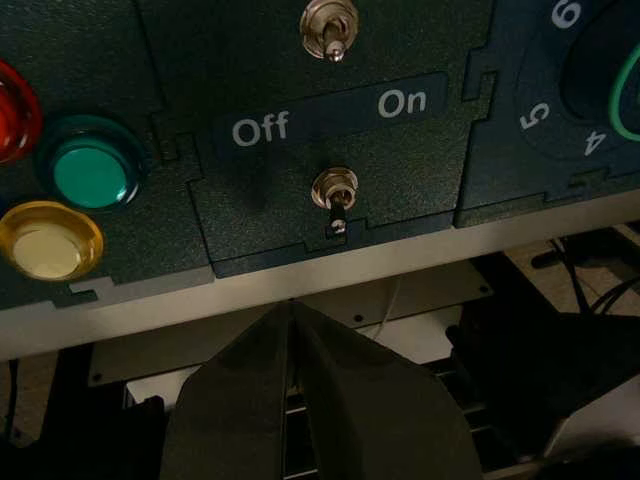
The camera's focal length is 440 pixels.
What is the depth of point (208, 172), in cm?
14.3
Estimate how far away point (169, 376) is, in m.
0.45
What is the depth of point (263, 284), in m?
0.29
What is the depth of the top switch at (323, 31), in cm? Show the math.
Real size ≈ 1.7 cm
Edges: (300, 31), (358, 31)
Apparent size = 358 − 300 = 58 px
Depth = focal length × real size ÷ apparent size = 440 × 1.7 ÷ 58 = 12.9 cm
